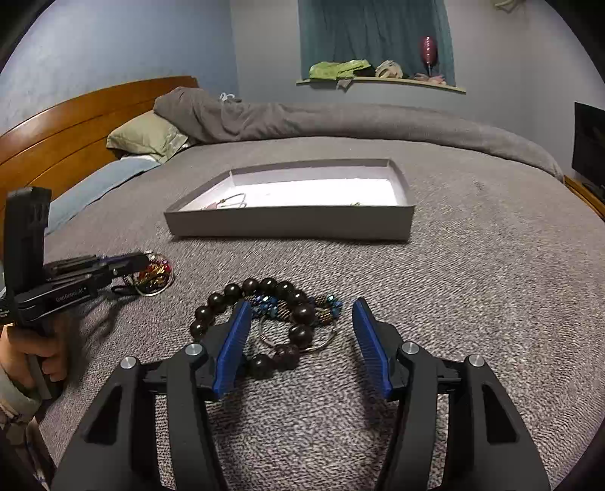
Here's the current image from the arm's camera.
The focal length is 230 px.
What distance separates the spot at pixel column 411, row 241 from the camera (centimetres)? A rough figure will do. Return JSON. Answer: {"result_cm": 21}
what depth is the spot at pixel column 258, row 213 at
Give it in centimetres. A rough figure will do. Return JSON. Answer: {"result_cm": 22}
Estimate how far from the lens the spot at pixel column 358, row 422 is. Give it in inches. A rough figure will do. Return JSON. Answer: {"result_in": 3}
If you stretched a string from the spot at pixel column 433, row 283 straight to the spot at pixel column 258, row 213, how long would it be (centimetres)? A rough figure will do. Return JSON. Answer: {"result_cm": 17}
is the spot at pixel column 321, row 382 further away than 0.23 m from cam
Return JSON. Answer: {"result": false}
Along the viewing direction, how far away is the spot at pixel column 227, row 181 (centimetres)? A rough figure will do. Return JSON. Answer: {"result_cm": 41}
